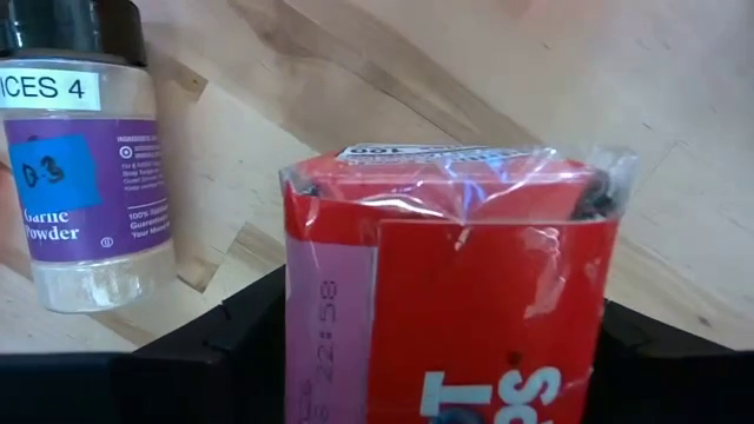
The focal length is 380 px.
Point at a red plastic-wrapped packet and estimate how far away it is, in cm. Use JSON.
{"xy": [454, 289], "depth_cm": 5.7}
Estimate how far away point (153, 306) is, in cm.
18.5
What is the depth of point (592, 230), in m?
0.057
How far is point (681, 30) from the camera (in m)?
0.147
